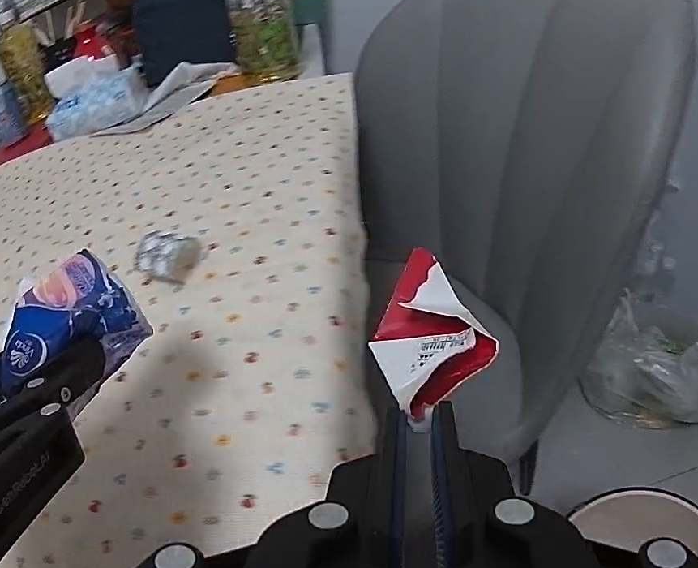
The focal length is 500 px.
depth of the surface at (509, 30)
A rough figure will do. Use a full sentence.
The estimated depth of the surface at (509, 30) from the camera is 0.53 m.
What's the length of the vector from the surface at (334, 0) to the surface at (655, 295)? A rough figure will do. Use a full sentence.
The surface at (655, 295) lies at a distance from the surface at (334, 0) of about 0.99 m.
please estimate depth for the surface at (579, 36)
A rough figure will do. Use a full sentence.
Looking through the camera, the surface at (579, 36) is about 0.44 m away.
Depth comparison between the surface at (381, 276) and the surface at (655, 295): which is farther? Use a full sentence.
Out of the surface at (381, 276) and the surface at (655, 295), the one further from the camera is the surface at (655, 295).
